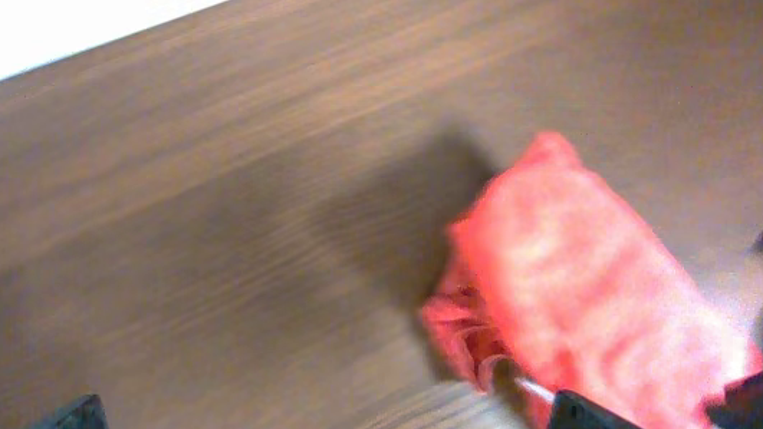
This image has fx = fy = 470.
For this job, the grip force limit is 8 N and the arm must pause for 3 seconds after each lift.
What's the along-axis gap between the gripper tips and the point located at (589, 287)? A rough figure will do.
0.23 metres.
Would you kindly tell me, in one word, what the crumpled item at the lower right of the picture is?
Cloth
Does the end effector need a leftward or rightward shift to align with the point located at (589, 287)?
Right.
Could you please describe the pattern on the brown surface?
It has a streaky wood-grain pattern of lighter and darker brown bands.
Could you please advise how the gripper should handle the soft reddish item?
Pinch a raised fold gently and lift it slowly so that it doesn't slip or snag.
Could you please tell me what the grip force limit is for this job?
The grip force limit for this job is 8 N.
